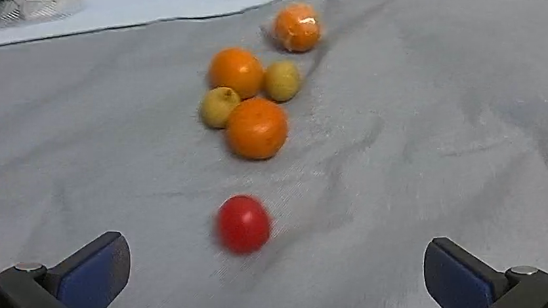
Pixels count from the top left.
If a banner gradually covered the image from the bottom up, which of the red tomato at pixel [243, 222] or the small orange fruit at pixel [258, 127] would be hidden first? the red tomato
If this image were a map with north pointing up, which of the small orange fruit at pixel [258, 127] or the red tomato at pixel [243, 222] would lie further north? the small orange fruit
